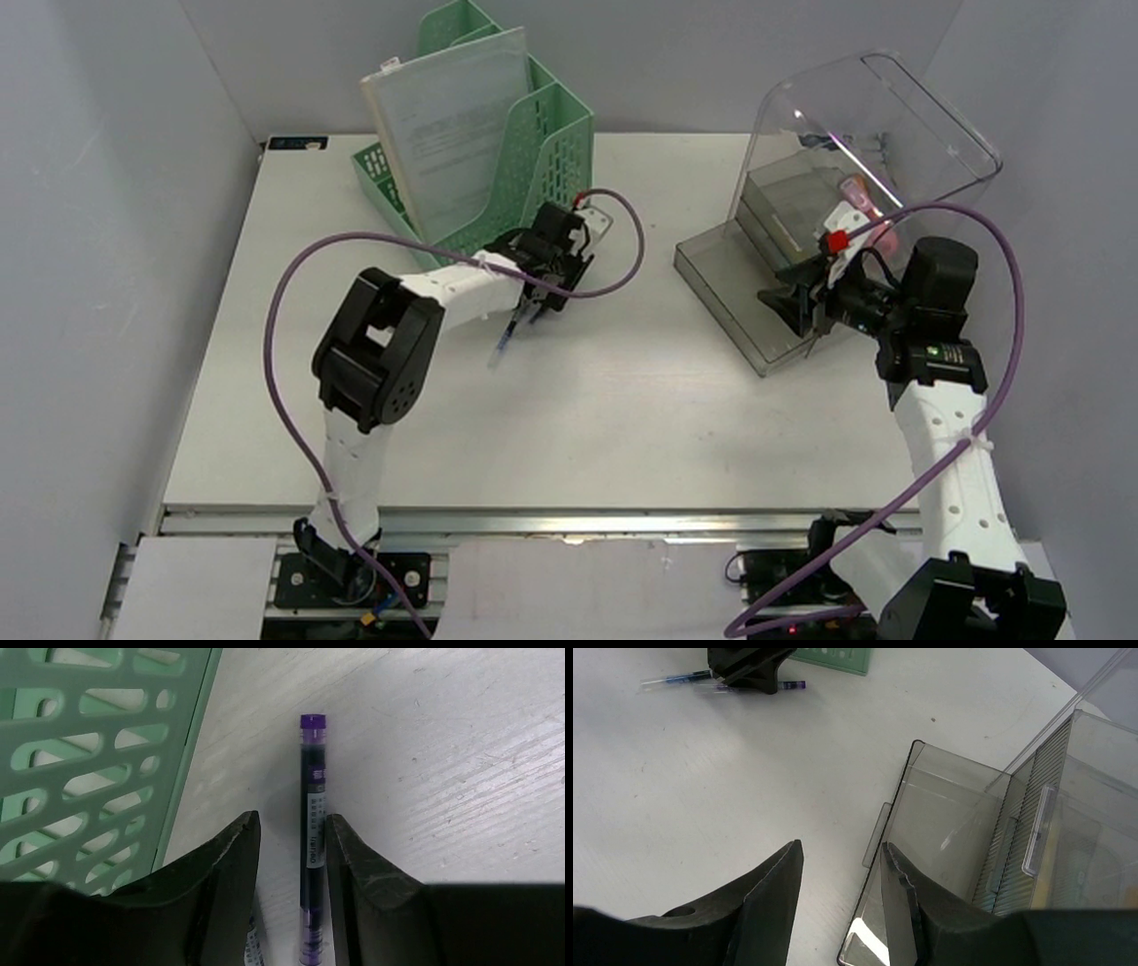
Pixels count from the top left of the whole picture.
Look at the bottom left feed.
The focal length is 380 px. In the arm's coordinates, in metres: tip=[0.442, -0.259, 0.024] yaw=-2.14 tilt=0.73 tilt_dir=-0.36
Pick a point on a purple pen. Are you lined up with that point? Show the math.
Purple pen: at (312, 796)
Going straight down, the gripper lands at: (292, 820)
Error right in the picture ≈ 0.010 m
Error up in the picture ≈ 0.011 m
Picture right, in the arm's axes = (cos(yaw), sin(yaw)) = (cos(-2.14), sin(-2.14)) = (-0.539, -0.842)
Picture up, in the arm's axes = (-sin(yaw), cos(yaw)) = (0.842, -0.539)
Move = error right * picture right + error up * picture up = 0.010 * (-0.539, -0.842) + 0.011 * (0.842, -0.539) = (0.004, -0.014) m
New position = tip + move = (0.442, -0.259) + (0.004, -0.014) = (0.446, -0.273) m
Distance to move = sqrt(0.004^2 + (-0.014)^2) = 0.015 m
Lined up (within 0.02 m)? 0.015 < 0.02, so yes
